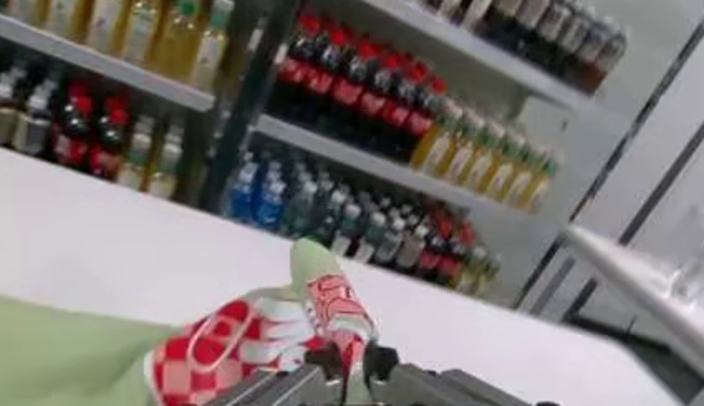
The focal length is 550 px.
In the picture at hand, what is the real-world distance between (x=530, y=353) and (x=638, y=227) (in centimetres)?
233.2

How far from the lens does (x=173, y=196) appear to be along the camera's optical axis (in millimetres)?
1320

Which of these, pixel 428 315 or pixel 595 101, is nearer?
pixel 428 315

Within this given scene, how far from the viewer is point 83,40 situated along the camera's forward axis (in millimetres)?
1108

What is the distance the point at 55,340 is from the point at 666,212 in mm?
2869

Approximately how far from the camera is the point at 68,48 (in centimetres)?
106.9

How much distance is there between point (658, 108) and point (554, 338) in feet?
6.693

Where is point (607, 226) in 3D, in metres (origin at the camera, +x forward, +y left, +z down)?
(2.626, -1.198, 0.112)

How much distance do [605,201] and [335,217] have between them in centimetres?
162.7

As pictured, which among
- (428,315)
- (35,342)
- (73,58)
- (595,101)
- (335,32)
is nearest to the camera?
(35,342)

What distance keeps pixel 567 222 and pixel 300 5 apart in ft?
3.067

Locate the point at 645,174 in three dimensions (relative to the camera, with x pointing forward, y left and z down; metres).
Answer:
(2.538, -1.325, -0.125)

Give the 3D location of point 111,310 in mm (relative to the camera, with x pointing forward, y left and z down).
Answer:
(373, 170, 76)

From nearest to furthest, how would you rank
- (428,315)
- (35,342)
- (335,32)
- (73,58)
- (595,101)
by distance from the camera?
(35,342), (428,315), (73,58), (335,32), (595,101)

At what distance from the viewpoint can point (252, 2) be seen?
3.788 feet

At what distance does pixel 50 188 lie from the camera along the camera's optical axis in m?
0.466

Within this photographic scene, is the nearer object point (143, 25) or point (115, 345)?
point (115, 345)

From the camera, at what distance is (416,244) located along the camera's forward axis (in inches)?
61.29

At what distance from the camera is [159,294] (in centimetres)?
41.3

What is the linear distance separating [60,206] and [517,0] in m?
1.235

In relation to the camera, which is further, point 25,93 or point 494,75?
point 494,75

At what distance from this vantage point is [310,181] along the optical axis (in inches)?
57.41

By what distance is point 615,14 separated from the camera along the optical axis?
1627mm
